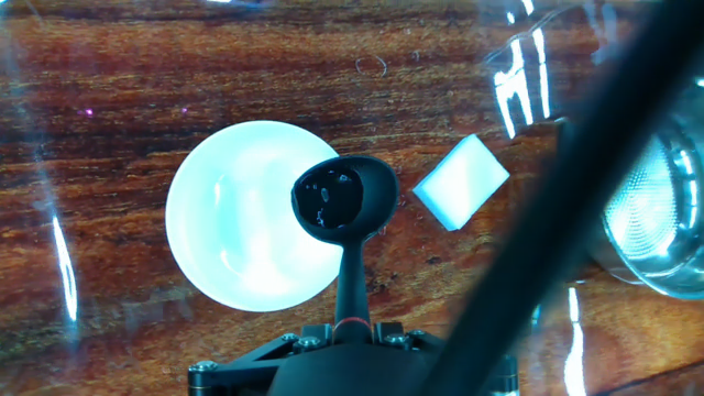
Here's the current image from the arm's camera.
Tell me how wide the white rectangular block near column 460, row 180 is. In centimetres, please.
That'd be about 7.4 cm.

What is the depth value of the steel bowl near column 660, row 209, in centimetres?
Close to 70.8 cm.

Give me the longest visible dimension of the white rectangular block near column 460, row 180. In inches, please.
Around 4.2 in long.

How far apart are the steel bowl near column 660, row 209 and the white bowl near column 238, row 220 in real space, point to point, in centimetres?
Roughly 58.5 cm in a straight line.

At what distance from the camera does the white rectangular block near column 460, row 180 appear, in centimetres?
Roughly 60.1 cm from the viewpoint.

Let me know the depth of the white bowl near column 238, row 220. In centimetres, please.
Around 53.9 cm.

